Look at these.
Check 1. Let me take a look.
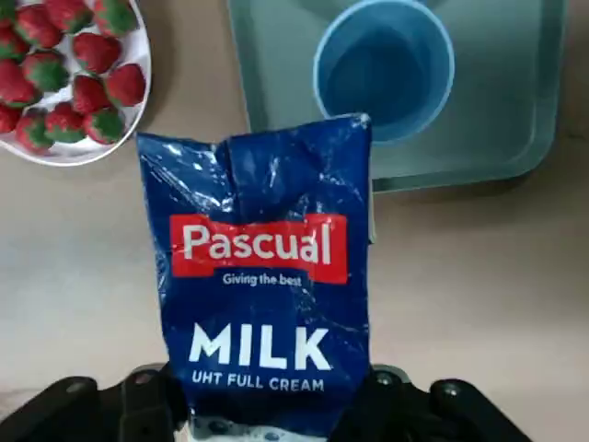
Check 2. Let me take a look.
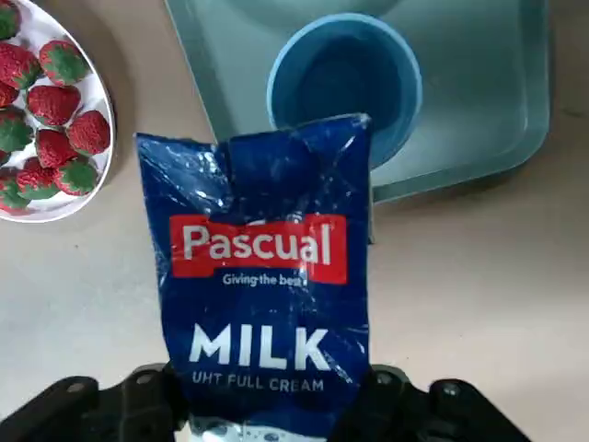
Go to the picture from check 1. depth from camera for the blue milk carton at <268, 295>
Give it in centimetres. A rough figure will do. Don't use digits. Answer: Ten centimetres
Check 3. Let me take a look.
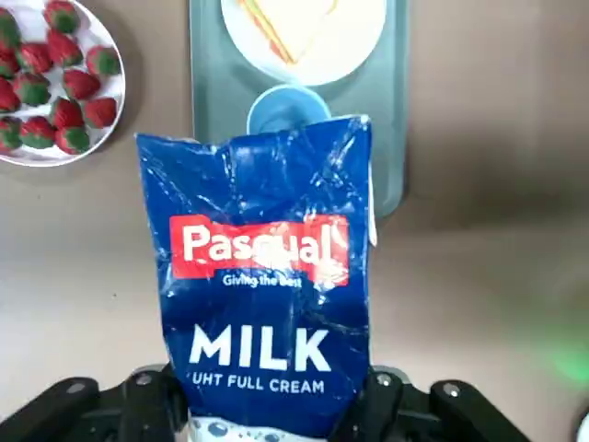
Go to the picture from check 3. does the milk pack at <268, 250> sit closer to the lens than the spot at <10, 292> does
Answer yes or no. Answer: Yes
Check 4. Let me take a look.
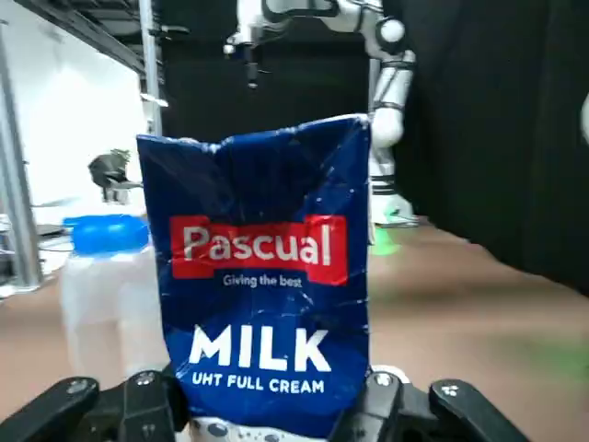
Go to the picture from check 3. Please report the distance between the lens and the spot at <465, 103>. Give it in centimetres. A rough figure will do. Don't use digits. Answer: Forty-five centimetres
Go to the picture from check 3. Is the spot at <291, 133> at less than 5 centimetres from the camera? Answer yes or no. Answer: No
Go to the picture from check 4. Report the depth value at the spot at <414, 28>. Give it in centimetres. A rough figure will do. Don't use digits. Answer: One hundred twenty-six centimetres
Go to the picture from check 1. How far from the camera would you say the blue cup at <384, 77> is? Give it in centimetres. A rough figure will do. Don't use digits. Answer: Twenty-nine centimetres
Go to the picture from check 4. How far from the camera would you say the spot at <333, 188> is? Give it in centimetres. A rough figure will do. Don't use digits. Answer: Ten centimetres
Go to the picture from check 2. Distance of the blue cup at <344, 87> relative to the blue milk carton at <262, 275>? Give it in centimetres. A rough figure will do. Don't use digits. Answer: Twenty-one centimetres
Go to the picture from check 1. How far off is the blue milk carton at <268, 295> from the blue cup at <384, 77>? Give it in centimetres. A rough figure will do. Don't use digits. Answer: Twenty-five centimetres
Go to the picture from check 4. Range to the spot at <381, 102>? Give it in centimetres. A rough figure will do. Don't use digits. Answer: One hundred twenty-eight centimetres
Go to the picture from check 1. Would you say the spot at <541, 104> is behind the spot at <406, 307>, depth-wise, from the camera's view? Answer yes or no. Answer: No
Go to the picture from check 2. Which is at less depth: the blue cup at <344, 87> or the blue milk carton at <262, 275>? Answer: The blue milk carton
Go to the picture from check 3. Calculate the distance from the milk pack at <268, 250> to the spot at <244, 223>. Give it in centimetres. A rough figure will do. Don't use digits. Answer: One centimetre
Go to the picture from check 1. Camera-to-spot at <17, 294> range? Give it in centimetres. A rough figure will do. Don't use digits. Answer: Forty centimetres
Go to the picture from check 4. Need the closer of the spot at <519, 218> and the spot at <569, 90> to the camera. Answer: The spot at <569, 90>
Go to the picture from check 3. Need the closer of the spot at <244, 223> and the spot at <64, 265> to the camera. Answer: The spot at <244, 223>
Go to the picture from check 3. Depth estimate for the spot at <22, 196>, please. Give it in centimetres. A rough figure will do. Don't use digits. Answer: Forty centimetres
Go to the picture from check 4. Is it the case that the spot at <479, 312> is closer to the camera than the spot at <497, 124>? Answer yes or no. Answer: Yes
